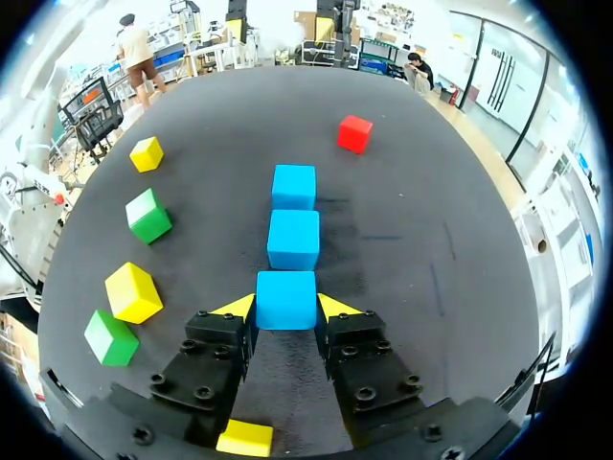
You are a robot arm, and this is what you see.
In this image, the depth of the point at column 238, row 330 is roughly 6.5 cm.
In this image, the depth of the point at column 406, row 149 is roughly 22.1 cm.
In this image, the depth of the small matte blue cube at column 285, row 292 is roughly 9.5 cm.
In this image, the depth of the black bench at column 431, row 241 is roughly 14.9 cm.
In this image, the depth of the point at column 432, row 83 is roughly 228.9 cm.
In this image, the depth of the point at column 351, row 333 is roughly 6.5 cm.
